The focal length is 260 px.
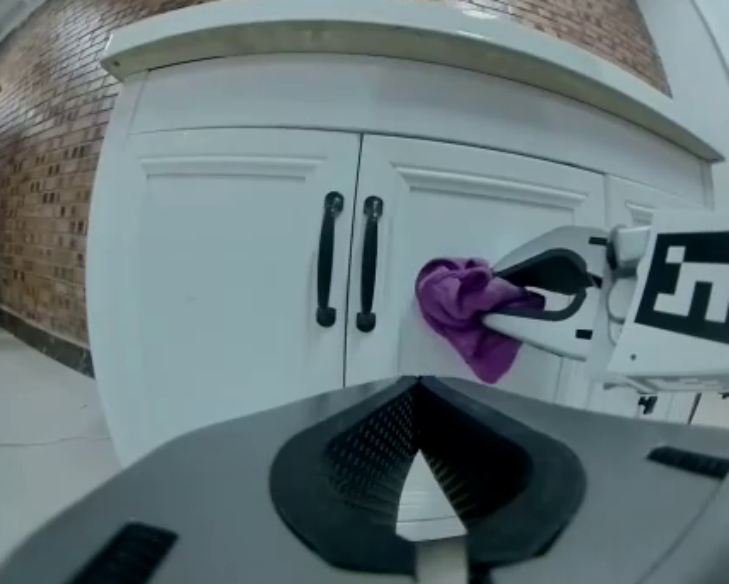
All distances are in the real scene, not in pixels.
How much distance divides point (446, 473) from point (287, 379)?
0.198 meters

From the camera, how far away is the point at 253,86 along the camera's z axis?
0.708 feet

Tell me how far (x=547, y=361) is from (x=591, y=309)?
5.70 inches

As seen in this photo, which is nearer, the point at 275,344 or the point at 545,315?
the point at 545,315

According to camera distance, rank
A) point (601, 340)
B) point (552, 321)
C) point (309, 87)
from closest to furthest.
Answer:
point (601, 340), point (552, 321), point (309, 87)

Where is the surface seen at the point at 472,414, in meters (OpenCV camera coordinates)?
(0.031, 0.039, 0.072)

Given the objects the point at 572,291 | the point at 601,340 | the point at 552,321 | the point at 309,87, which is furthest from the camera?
the point at 309,87

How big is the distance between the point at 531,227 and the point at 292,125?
0.264 metres

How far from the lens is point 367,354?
24.6 cm

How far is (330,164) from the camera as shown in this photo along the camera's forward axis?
0.742ft

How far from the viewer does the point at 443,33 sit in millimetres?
160

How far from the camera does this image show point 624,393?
24.2cm

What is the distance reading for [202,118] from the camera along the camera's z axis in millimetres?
223

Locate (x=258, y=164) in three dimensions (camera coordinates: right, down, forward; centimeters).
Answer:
(-10.6, -11.9, 22.9)

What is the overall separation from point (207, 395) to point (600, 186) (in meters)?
0.504

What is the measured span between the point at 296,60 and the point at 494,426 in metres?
0.333

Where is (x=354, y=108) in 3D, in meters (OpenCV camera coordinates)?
(-0.016, -0.176, 0.215)

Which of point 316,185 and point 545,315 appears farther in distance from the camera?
point 316,185

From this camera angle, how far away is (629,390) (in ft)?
0.790

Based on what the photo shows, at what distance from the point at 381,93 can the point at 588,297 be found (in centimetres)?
25.7

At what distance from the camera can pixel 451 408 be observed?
0.271 ft

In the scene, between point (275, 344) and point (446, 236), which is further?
point (275, 344)

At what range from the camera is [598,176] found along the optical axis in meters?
0.204
